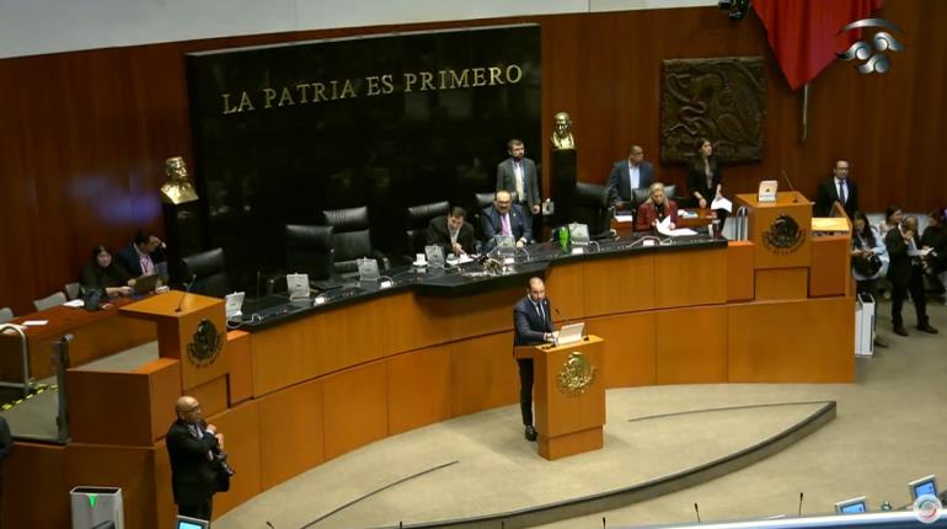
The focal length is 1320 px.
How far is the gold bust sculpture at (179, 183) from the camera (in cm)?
1100.8
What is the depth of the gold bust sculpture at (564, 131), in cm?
1337.5
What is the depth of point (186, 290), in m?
9.625
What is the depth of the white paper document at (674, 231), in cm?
1166.4
